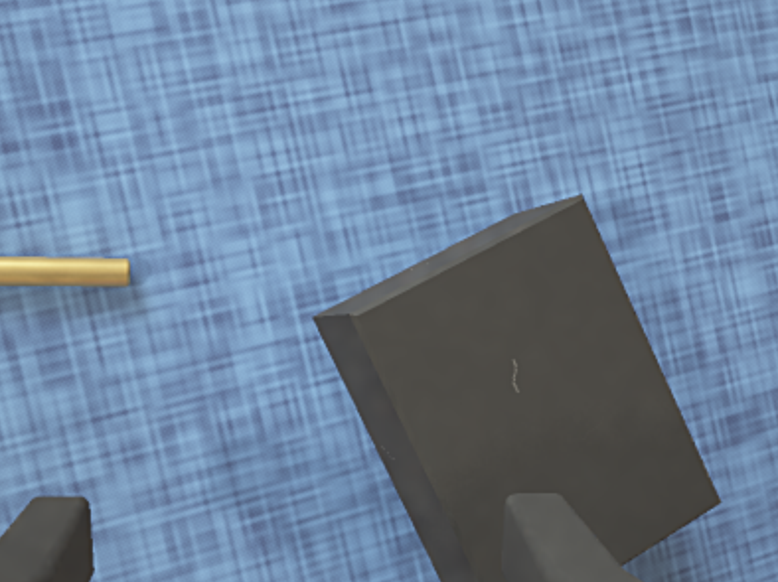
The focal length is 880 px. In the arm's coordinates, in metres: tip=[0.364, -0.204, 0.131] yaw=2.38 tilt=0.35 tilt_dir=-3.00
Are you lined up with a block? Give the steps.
Block: at (516, 397)
Where the gripper would land: (250, 488)
Offset right in the image ≈ 0.045 m
Offset up in the image ≈ 0.021 m
Image right, in the arm's axes = (cos(yaw), sin(yaw)) = (cos(2.38), sin(2.38)) = (-0.724, 0.690)
Image up, in the arm's axes = (-sin(yaw), cos(yaw)) = (-0.690, -0.724)
Move = offset right × image right + offset up × image up = 0.045 × (-0.724, 0.690) + 0.021 × (-0.690, -0.724) = (-0.047, 0.016) m
Target = tip + move = (0.364, -0.204) + (-0.047, 0.016) = (0.317, -0.188) m
Length of the move = √((-0.047)² + 0.016²) = 0.050 m
Lined up (within 0.02 m)? 0.050 ≥ 0.02, so no
